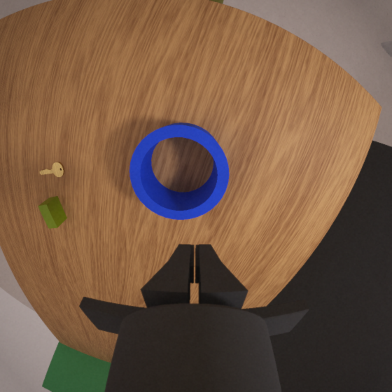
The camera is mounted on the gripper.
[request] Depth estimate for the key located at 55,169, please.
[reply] approximately 8.6 in
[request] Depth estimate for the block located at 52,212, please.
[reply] approximately 8.9 in
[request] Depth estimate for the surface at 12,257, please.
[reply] approximately 12.9 in
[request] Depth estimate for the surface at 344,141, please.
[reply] approximately 7.9 in
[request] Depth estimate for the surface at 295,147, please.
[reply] approximately 8.2 in
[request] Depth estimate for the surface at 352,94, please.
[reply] approximately 6.7 in
